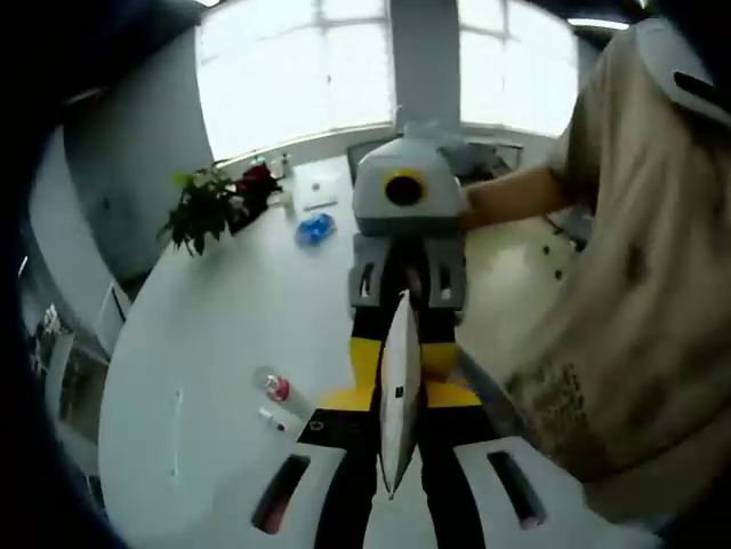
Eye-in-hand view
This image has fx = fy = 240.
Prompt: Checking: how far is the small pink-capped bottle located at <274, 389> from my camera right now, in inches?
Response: Somewhere near 11.7 inches.

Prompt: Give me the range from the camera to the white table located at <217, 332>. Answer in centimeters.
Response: Around 53.6 centimeters.

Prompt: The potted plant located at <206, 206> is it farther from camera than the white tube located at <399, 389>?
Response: yes

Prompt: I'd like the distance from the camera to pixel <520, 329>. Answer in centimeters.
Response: The depth is 133.3 centimeters.

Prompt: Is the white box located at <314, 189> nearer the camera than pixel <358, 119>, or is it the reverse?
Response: the white box located at <314, 189>

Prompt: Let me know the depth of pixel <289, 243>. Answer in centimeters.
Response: About 80.2 centimeters from the camera.

